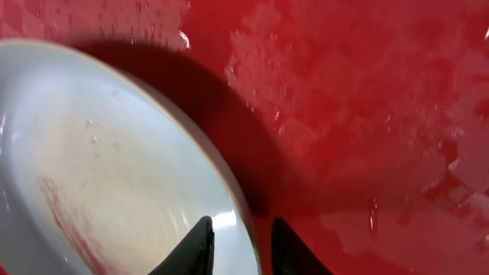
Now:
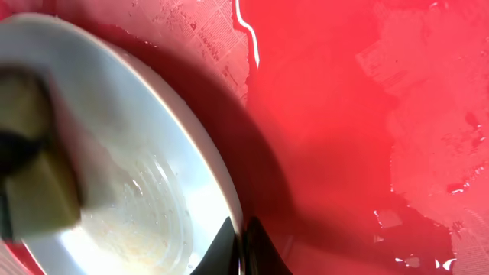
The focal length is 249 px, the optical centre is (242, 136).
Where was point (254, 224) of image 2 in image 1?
on the gripper
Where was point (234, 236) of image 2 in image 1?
on the gripper
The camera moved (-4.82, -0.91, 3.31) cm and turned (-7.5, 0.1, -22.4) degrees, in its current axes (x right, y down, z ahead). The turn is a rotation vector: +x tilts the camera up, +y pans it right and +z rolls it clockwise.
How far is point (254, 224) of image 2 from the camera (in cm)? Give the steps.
In image 1: it moves with the camera, so can't triangulate
Estimated depth: about 8.2 cm
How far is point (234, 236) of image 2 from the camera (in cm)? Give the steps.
In image 1: it moves with the camera, so can't triangulate
Estimated depth: about 7.6 cm
